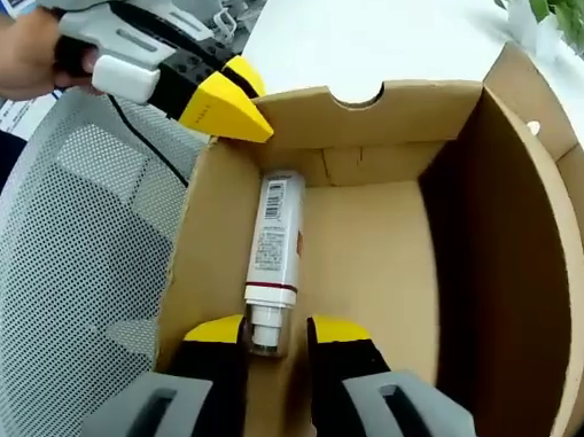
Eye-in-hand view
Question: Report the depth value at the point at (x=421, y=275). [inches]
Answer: 5.4 in

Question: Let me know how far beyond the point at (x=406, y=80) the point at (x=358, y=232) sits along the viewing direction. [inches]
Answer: 2.4 in

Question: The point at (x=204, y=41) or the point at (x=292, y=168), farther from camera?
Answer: the point at (x=292, y=168)

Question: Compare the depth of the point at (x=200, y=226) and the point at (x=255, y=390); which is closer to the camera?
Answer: the point at (x=200, y=226)

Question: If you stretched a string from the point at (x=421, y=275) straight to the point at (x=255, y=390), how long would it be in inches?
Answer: 5.1 in

